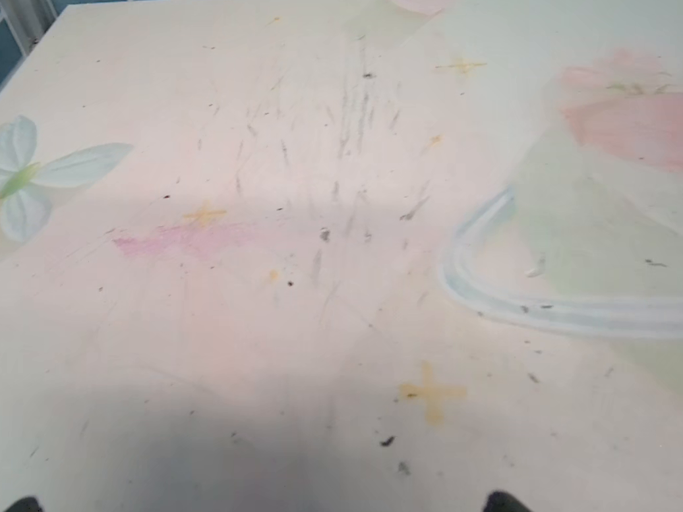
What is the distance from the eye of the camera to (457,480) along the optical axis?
16.4cm

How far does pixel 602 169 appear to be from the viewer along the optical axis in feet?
0.855

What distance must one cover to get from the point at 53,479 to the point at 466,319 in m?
0.176

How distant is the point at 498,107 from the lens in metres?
0.290

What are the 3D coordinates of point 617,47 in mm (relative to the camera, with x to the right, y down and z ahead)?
(174, -127, 330)

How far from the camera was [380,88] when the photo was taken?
0.301 metres

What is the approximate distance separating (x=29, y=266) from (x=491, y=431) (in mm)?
225

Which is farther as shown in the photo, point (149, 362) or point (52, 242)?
point (52, 242)

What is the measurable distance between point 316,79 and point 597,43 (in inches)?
7.36

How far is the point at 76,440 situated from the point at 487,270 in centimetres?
18.8

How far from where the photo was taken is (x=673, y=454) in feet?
0.575

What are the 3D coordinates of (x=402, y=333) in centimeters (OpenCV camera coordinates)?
(2.4, 3.1, 19.6)

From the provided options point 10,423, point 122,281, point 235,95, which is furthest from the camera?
point 235,95

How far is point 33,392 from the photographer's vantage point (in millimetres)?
169

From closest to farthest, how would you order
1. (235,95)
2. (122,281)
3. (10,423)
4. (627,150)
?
(10,423)
(122,281)
(627,150)
(235,95)

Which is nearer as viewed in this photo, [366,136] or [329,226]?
[329,226]

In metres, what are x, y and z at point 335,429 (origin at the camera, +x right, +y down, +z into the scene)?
(-0.004, 0.061, 0.170)

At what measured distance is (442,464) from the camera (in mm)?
166

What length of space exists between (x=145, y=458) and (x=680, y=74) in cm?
35.9

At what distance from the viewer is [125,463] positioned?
6.15 inches

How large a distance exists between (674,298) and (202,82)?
11.20 inches

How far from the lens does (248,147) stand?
26.5 centimetres

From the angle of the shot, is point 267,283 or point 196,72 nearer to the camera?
point 267,283
